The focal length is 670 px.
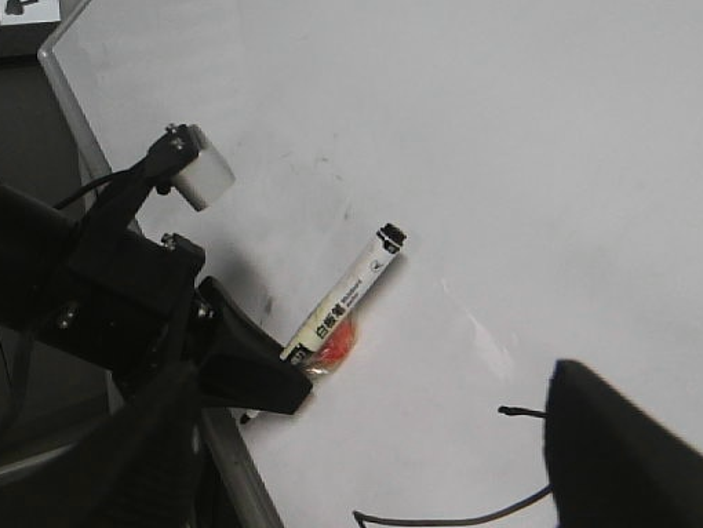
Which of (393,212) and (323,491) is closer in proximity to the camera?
(323,491)

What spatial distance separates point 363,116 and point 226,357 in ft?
0.605

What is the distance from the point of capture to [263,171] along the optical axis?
0.473 metres

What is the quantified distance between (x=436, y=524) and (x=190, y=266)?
0.535 ft

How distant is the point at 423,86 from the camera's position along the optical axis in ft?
1.341

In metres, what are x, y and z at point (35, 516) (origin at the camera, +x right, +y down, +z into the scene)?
(-0.032, 0.025, 0.072)

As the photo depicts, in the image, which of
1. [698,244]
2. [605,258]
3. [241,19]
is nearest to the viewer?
[698,244]

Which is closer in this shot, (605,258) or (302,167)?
(605,258)

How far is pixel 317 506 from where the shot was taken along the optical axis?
35.2 centimetres

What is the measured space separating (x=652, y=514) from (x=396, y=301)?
0.956 ft

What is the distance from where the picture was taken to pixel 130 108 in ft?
2.026

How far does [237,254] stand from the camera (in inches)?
18.04

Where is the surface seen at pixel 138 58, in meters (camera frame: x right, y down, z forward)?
(-0.202, -0.196, 0.647)

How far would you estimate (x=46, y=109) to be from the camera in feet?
3.085

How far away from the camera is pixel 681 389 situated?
268 mm

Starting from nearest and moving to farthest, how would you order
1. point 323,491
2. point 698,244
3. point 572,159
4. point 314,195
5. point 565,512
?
1. point 565,512
2. point 698,244
3. point 572,159
4. point 323,491
5. point 314,195

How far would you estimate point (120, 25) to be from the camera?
2.288ft

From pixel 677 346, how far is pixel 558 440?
0.194m

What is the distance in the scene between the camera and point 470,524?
0.303 metres

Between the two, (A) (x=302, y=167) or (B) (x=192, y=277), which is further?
(A) (x=302, y=167)

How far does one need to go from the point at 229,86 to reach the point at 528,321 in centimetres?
33.2

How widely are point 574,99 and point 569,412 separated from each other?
0.273 meters

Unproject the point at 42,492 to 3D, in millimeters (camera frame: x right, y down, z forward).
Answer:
(-33, 25, 76)
